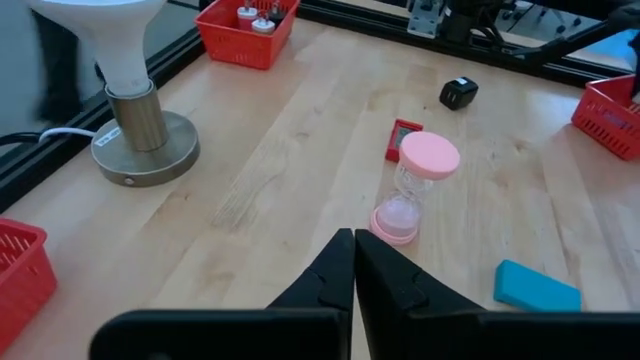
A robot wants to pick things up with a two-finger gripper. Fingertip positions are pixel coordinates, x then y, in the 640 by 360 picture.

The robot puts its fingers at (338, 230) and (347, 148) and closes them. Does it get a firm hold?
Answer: No

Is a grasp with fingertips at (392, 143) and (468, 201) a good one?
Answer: Yes

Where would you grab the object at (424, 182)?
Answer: [[379, 161], [456, 196]]

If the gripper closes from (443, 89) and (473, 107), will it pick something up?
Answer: Yes

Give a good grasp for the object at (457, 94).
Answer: [[434, 89], [477, 106]]

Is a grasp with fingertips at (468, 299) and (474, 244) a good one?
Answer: No

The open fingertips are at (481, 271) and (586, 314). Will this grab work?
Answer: Yes

